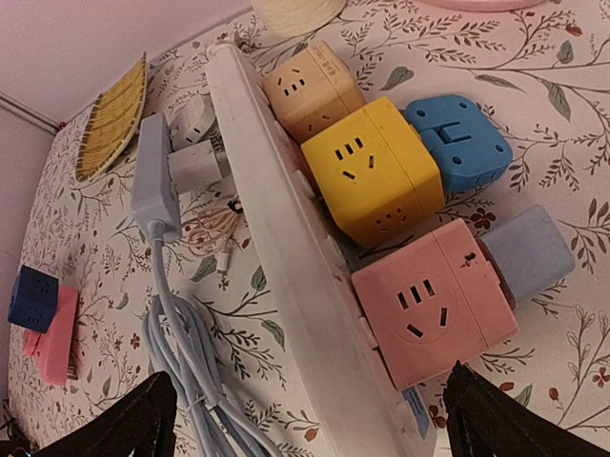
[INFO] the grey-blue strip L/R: left
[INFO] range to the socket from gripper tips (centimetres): 6.5
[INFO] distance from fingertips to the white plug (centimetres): 21.7
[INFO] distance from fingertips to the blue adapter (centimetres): 16.0
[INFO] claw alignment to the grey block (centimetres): 10.9 right / 1.8 up
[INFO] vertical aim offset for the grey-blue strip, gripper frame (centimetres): 2.6 up
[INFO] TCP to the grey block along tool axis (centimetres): 5.4
